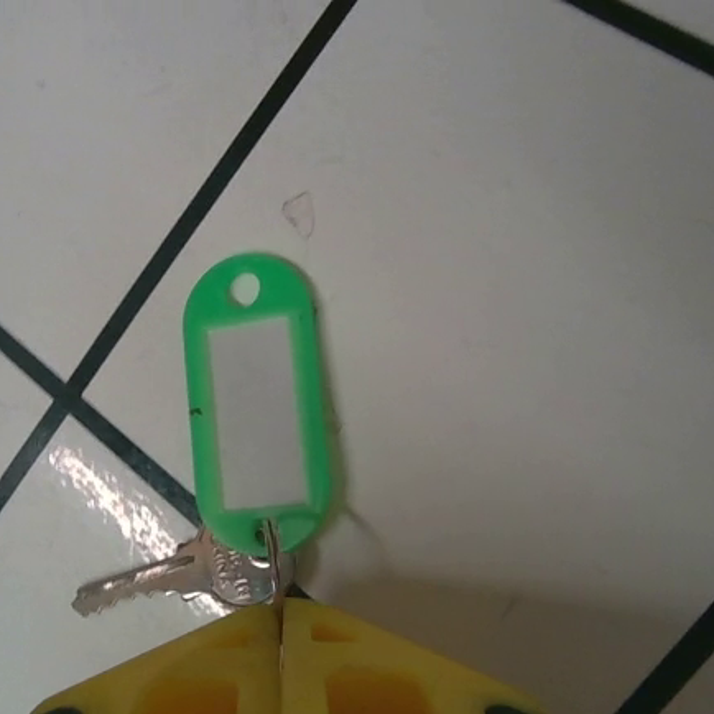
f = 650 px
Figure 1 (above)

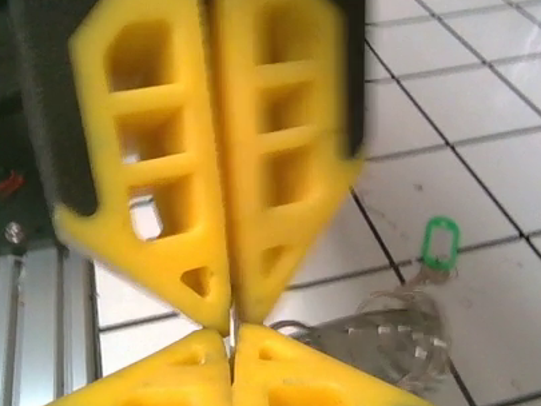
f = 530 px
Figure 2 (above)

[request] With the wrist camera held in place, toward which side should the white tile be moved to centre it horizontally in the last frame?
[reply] Left.
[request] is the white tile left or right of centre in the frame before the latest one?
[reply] Left.
